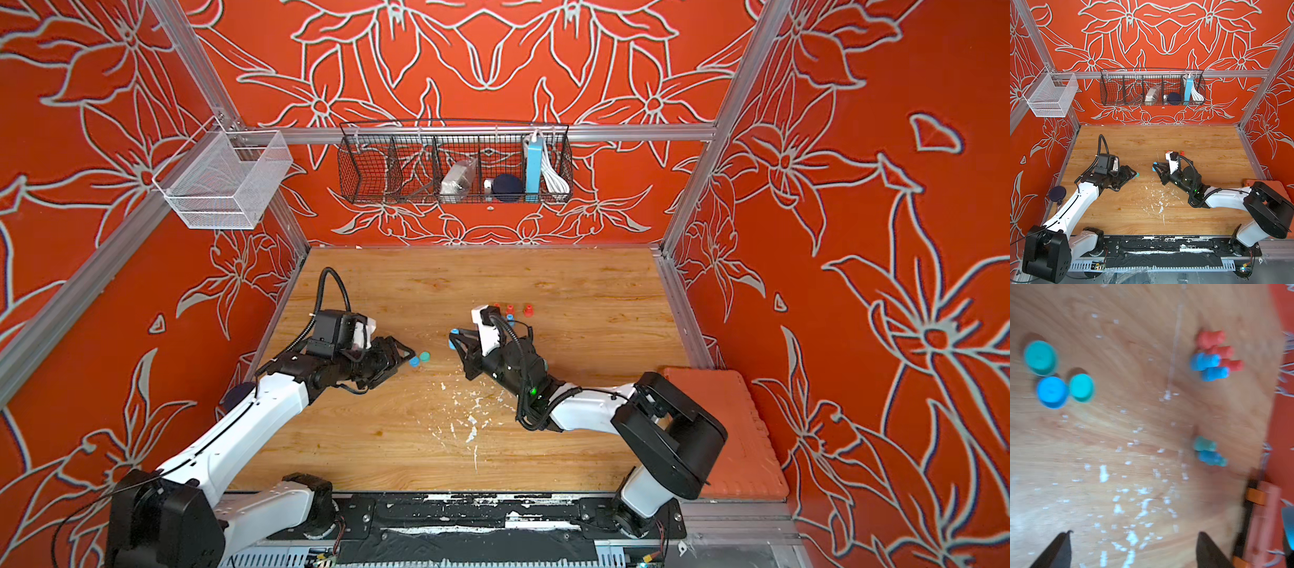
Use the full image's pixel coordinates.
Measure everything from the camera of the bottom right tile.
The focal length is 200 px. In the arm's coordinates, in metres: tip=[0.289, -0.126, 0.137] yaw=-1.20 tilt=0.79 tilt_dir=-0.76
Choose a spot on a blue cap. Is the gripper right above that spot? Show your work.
Blue cap: pixel (1052, 393)
Spot straight below the gripper: (1043, 472)
Error right in the picture ~ 0.011 m
Error up in the picture ~ 0.069 m
Picture right, in the arm's axes = (cos(yaw), sin(yaw)) = (cos(-1.20), sin(-1.20)) = (0.362, -0.932)
Picture up, in the arm's axes = (-sin(yaw), cos(yaw)) = (0.932, 0.362)
Move = error right * picture right + error up * picture up = 0.011 * (0.362, -0.932) + 0.069 * (0.932, 0.362) = (0.068, 0.015) m
New position = tip + move = (0.289, -0.126) + (0.068, 0.015) = (0.357, -0.111) m
Length of the move = sqrt(0.068**2 + 0.015**2) = 0.070 m
Lined up (within 0.02 m)? 0.070 >= 0.02, so no
